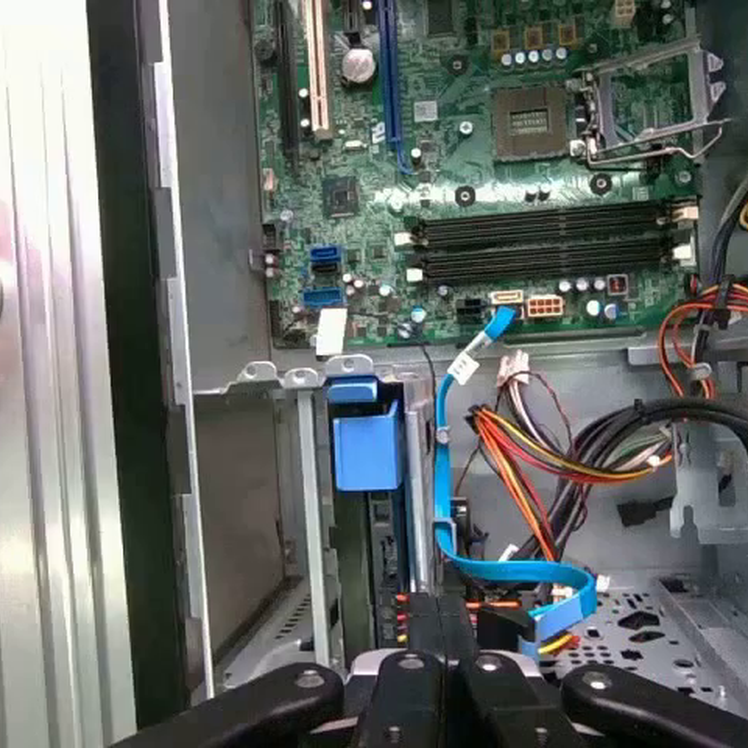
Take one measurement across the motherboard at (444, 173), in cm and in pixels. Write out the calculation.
Real size ≈ 24.3 cm
Edge pixels: (261, 173), (695, 173)
Apparent size = 695 - 261 = 434 px
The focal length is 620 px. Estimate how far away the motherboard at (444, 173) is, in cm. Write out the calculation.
Depth = focal length × real size / apparent size = 620 × 24.3 / 434 = 34.7 cm
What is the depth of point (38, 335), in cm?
39.6
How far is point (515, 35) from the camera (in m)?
0.344
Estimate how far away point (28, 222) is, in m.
0.395
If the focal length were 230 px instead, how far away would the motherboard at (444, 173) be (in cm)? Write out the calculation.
Depth = focal length × real size / apparent size = 230 × 24.3 / 434 = 12.9 cm
